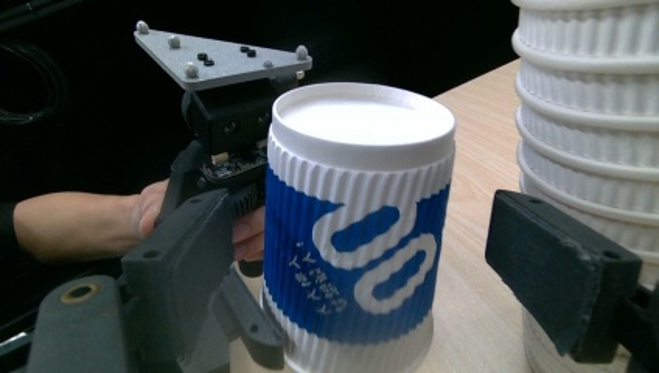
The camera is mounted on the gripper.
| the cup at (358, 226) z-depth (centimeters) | 8.8 |
